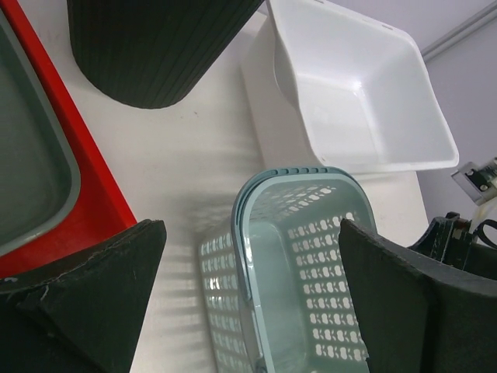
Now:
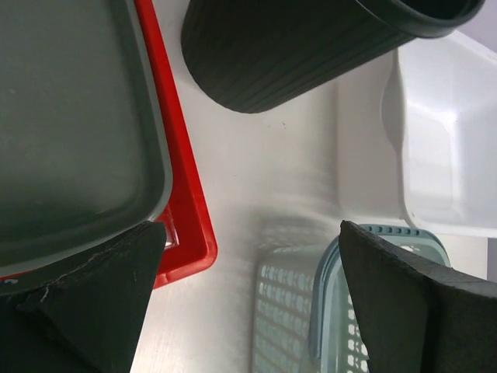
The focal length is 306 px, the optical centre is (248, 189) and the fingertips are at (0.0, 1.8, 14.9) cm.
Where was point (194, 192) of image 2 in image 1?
[107, 186]
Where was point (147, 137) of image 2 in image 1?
[50, 143]
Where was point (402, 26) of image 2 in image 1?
out of view
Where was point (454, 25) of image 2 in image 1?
out of view
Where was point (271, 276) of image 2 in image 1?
[208, 250]
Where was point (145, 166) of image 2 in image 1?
[54, 173]
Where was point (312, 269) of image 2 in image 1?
[232, 222]
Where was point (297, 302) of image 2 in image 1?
[229, 261]
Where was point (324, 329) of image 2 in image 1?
[250, 270]
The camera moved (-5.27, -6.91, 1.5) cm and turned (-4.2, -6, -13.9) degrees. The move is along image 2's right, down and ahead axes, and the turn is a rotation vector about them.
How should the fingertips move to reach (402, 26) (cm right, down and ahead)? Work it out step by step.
Match in image 1: out of view, so can't triangulate
Depth by eye ≈ 20.7 cm
Right of the camera ≈ 10.6 cm
Down from the camera ≈ -11.2 cm
Offset = (right, down, depth) - fingertips = (10.6, -11.2, 20.7) - (0.0, 1.8, 14.9) = (10.6, -13.0, 5.8) cm
Between the fingers? no
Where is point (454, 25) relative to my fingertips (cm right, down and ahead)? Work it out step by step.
Match in image 1: out of view, so can't triangulate
Depth by eye ≈ 22.8 cm
Right of the camera ≈ 15.6 cm
Down from the camera ≈ -12.4 cm
Offset = (right, down, depth) - fingertips = (15.6, -12.4, 22.8) - (0.0, 1.8, 14.9) = (15.6, -14.2, 7.9) cm
Between the fingers? no
